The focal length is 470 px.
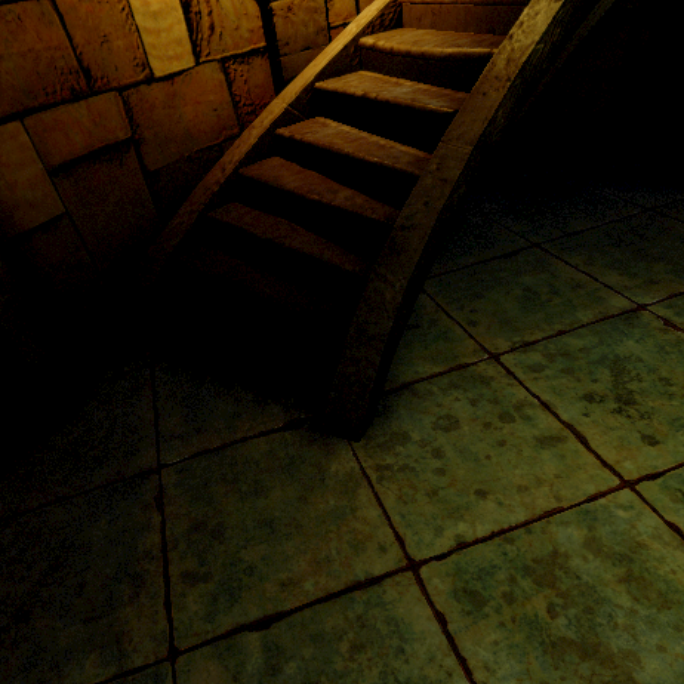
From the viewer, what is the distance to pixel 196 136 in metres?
4.25

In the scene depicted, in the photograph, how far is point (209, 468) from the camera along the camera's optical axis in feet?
8.82

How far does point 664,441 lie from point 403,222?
177 cm

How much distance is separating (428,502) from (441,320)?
1597mm

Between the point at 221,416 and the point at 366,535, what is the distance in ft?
4.24

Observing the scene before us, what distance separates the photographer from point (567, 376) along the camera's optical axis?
2.98 m

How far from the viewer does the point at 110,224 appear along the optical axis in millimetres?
3887

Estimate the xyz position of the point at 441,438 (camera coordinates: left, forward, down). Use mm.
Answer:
(-555, 2689, 559)

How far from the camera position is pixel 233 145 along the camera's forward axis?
4327 mm

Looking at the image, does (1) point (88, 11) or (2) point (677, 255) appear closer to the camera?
(1) point (88, 11)

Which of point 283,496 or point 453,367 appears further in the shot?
point 453,367

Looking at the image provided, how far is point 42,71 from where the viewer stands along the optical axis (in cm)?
326

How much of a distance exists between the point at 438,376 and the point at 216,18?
337 cm

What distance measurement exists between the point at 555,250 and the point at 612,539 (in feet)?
8.83

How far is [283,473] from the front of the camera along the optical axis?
2606 millimetres

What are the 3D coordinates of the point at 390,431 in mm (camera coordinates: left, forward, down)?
(-274, 2775, 537)

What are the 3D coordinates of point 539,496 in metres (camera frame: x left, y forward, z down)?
(-0.95, 2.33, 0.76)

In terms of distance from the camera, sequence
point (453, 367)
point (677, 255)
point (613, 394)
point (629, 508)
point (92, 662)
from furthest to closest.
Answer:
point (677, 255) > point (453, 367) > point (613, 394) > point (629, 508) > point (92, 662)

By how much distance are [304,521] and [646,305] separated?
2762mm

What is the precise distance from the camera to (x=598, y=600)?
1.92m

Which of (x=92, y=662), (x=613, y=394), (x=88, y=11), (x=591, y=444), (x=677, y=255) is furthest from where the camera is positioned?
(x=677, y=255)

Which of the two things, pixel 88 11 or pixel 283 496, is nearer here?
pixel 283 496

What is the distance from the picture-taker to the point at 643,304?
11.4 ft
